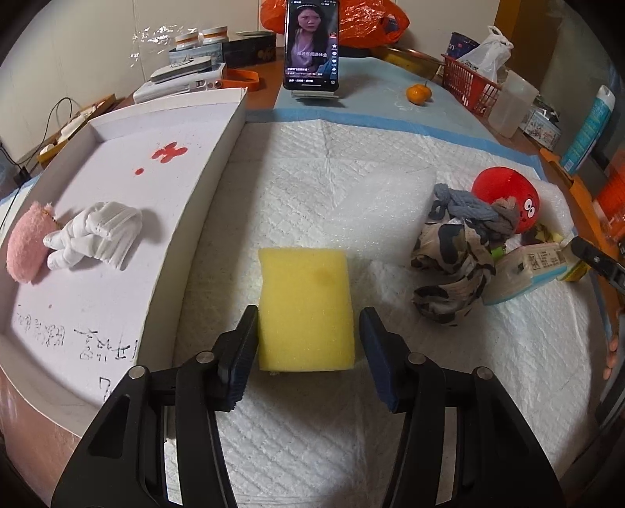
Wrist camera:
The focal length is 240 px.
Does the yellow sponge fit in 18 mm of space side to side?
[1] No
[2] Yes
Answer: 1
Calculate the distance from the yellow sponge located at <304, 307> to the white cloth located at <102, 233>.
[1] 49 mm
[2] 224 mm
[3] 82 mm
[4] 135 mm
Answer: 4
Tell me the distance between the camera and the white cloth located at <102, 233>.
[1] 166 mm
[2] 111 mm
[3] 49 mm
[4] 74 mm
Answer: 2
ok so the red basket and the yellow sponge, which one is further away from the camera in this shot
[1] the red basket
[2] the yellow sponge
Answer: 1
